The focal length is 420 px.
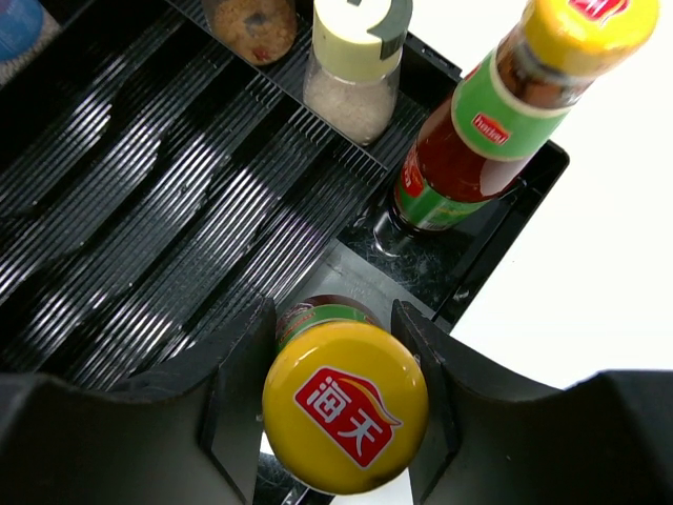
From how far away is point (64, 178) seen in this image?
26.4 cm

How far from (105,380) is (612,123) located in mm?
366

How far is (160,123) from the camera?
10.93 inches

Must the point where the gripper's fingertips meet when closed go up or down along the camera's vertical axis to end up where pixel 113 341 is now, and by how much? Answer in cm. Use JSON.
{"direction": "down", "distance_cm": 3.5}

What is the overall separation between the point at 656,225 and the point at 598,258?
0.173ft

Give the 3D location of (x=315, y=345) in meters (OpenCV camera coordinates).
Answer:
(-0.003, 0.018, 0.081)

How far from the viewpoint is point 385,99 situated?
24.5cm

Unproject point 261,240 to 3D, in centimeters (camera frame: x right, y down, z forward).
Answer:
(-4.6, -0.7, 27.0)

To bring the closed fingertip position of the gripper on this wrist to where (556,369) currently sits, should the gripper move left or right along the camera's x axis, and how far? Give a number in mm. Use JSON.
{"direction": "right", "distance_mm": 44}

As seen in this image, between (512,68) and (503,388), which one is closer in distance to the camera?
(503,388)

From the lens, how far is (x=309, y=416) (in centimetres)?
7.8

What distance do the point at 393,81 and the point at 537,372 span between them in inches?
7.77

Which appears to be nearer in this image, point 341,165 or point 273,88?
point 273,88

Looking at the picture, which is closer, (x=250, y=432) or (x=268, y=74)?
(x=250, y=432)

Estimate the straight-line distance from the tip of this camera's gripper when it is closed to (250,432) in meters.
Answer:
0.056

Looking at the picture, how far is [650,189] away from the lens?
0.303 m

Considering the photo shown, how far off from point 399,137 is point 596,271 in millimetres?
170

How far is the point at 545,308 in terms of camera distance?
0.285 metres

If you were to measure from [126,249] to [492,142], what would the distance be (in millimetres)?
224

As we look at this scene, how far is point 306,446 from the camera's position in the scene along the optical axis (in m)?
0.078

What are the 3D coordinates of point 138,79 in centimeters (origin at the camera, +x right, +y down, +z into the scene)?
(-12.9, -11.3, 27.1)

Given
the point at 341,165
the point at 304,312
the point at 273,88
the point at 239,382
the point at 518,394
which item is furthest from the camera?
the point at 341,165

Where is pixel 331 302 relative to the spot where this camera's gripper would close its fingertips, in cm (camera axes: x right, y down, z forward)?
(0.0, -0.5, -2.5)

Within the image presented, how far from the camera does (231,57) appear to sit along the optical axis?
260mm

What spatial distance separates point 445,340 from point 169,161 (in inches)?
9.14

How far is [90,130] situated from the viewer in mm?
276

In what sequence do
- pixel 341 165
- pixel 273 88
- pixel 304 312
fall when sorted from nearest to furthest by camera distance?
pixel 304 312 → pixel 273 88 → pixel 341 165
